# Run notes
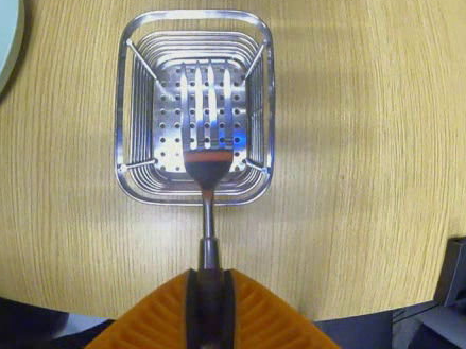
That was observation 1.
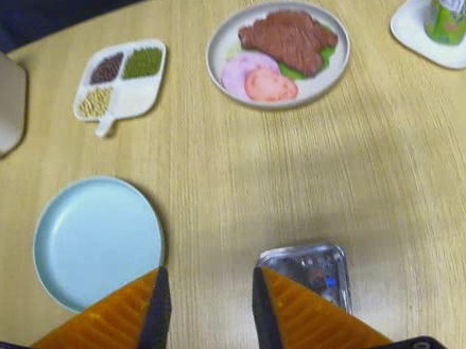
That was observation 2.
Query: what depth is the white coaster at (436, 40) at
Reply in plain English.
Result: Depth: 39.6 centimetres.
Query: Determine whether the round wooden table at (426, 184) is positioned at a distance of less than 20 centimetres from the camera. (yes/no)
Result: No
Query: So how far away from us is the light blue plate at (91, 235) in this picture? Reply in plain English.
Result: Around 42.8 centimetres.
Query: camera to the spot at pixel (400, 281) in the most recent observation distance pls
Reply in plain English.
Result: The camera is 32.4 centimetres from the spot at pixel (400, 281) in the most recent observation.
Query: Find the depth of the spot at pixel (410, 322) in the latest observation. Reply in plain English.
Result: 30.4 centimetres, roughly.
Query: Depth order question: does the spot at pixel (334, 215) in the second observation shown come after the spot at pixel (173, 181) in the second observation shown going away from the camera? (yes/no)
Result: No
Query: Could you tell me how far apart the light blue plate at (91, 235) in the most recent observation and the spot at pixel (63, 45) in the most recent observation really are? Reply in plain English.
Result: Approximately 48.5 centimetres.
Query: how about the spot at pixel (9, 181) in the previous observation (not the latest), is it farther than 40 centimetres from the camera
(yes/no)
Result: No
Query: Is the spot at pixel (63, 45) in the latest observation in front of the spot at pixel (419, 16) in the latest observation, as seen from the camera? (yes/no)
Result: No
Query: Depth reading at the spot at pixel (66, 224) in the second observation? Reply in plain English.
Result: That's 44.1 centimetres.
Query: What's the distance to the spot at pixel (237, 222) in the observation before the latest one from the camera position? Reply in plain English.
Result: 26.8 centimetres.
